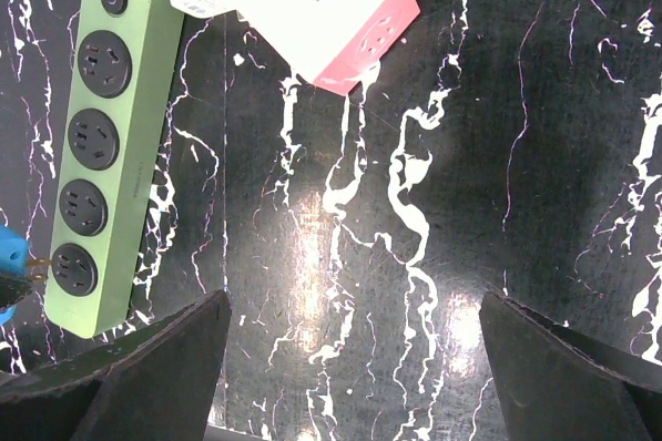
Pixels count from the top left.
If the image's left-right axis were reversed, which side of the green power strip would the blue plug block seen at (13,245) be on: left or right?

right

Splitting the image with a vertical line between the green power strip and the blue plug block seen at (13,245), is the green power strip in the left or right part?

right

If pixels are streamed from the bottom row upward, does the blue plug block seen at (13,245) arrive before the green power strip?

yes

